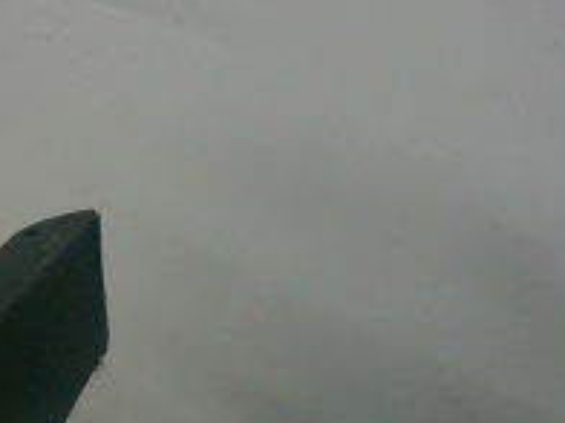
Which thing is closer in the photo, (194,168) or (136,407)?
(136,407)

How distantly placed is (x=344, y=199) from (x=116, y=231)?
0.057 metres

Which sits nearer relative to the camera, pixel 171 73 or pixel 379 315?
pixel 379 315

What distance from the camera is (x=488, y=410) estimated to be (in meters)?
0.123

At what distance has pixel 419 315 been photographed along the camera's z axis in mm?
136

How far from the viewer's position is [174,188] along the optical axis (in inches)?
6.38

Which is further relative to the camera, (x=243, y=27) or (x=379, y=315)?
(x=243, y=27)

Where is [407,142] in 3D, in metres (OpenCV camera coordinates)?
(0.032, -0.018, 0.161)

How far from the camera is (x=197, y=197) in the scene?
16.0cm

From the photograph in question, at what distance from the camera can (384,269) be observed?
0.143 metres

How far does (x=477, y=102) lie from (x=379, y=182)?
3.6 cm

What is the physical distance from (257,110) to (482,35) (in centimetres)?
6.8

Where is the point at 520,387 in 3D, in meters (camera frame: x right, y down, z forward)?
(0.048, 0.035, 0.125)

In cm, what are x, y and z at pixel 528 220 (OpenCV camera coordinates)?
(5.7, 0.2, 14.4)

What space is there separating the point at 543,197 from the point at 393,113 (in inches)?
1.72

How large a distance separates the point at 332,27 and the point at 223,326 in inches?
3.83

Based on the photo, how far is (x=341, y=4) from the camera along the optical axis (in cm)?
19.2

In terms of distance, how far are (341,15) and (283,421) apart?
0.120 metres

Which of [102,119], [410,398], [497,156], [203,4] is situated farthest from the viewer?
[203,4]

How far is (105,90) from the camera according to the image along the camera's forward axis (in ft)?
0.603

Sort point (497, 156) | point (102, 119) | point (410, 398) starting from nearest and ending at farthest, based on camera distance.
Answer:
point (410, 398) → point (497, 156) → point (102, 119)

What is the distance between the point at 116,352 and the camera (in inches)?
5.49

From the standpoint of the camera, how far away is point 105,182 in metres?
0.166
